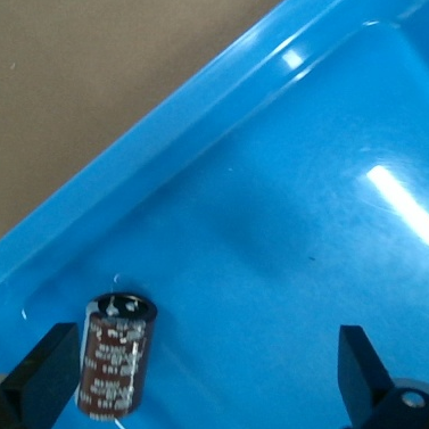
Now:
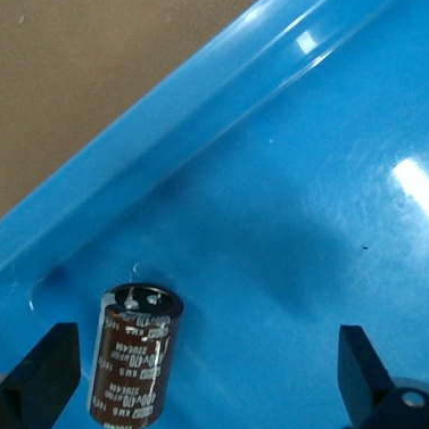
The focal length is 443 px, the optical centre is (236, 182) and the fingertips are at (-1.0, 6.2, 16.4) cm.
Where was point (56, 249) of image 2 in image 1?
[47, 264]
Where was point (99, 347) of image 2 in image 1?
[85, 348]
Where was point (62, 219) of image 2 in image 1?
[52, 239]
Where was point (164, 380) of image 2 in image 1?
[142, 376]
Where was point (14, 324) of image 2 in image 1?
[10, 331]
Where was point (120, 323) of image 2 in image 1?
[102, 328]
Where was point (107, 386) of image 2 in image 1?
[92, 381]
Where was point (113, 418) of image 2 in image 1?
[97, 409]
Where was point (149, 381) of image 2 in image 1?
[128, 377]
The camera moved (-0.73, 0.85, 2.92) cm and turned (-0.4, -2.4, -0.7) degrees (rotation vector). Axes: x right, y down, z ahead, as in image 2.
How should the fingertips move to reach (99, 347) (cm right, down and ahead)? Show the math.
In image 1: (85, 348)
Lens distortion: small
Corrected for the turn = (85, 348) rotated by (0.4, 2.4, 0.7) degrees = (104, 341)
Shift in y = 341 - 347 = -6 px, too small to triangulate
Estimated depth ~ 15.8 cm
Right of the camera = (x - centre x) * depth / focal length = (99 - 236) * 15.8 / 443 = -4.9 cm
Down from the camera = (y - centre y) * depth / focal length = (347 - 182) * 15.8 / 443 = 5.9 cm
Offset = (right, down, depth) - fingertips = (-4.9, 5.9, 15.8) - (-1.0, 6.2, 16.4) = (-3.9, -0.3, -0.6) cm
Between the fingers? maybe
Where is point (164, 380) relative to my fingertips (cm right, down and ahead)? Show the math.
In image 1: (142, 376)
Lens distortion: small
Corrected for the turn = (142, 376) rotated by (0.4, 2.4, 0.7) degrees = (159, 370)
Shift in y = 370 - 380 = -10 px
Pixels from centre = 370 - 182 = 188 px
Depth = (focal length * move down - pixels from centre * move ahead) / shift = (443 * 0.85 - 188 * 2.92) / (-10) = (376.55 - 548.96) / (-10) = -172.41 / (-10) = 17.2 cm
Right of the camera = (x - centre x) * depth / focal length = (164 - 236) * 17.2 / 443 = -2.8 cm
Down from the camera = (y - centre y) * depth / focal length = (380 - 182) * 17.2 / 443 = 7.7 cm
Offset = (right, down, depth) - fingertips = (-2.8, 7.7, 17.2) - (-1.0, 6.2, 16.4) = (-1.8, 1.5, 0.8) cm
Between the fingers? maybe
